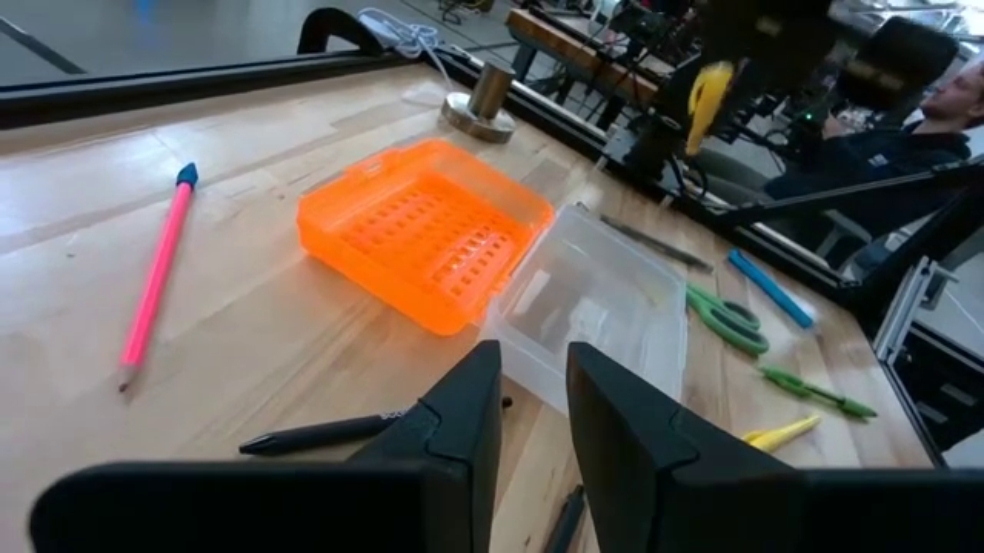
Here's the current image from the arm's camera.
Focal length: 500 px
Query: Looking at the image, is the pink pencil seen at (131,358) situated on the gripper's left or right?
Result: Left
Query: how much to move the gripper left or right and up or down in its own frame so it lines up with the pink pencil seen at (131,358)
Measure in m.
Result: Left: 0.172 m, down: 0.052 m
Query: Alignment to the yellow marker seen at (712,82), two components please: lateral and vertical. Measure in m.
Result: Right: 0.121 m, up: 0.066 m
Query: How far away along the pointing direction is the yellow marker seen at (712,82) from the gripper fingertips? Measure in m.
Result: About 0.228 m
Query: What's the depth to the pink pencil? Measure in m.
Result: About 0.218 m
